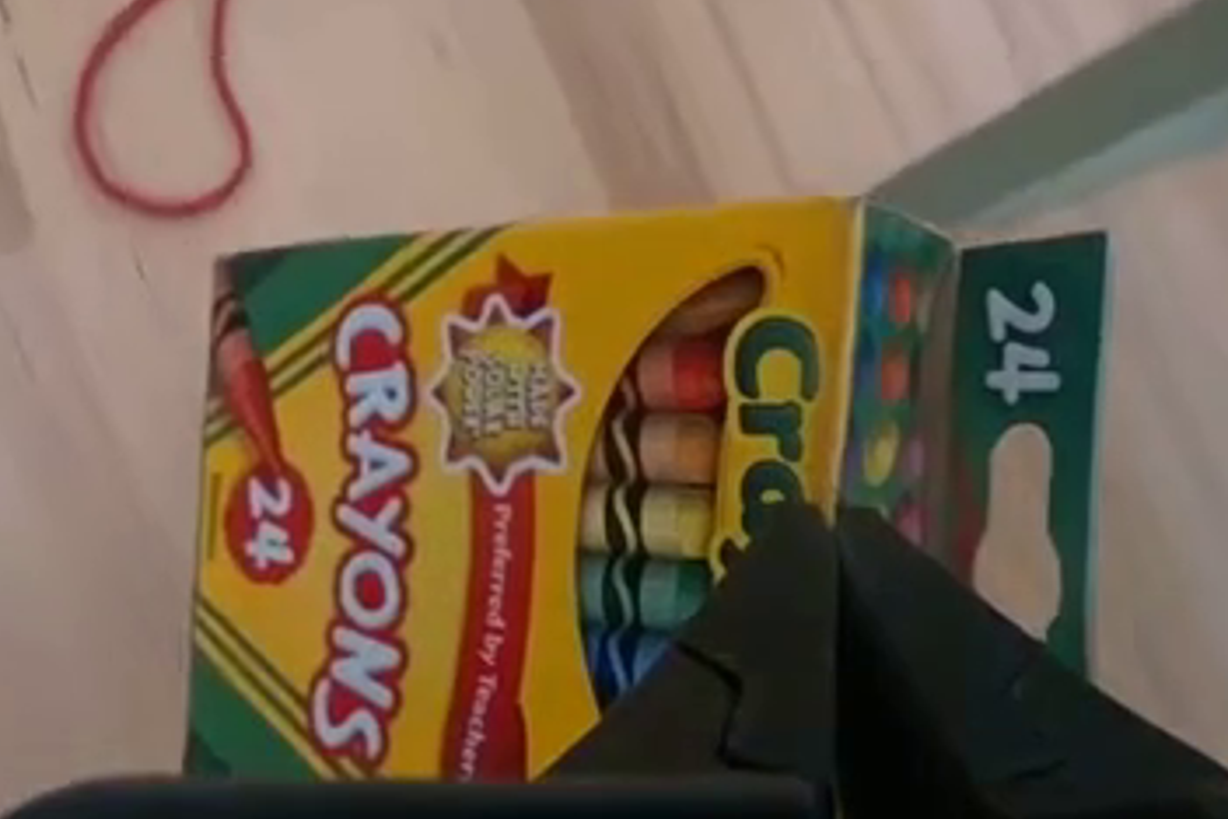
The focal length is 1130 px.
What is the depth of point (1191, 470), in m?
0.328
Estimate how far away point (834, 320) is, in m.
0.109
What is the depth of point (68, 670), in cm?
18.7
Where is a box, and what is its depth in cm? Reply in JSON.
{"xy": [519, 404], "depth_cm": 12.3}
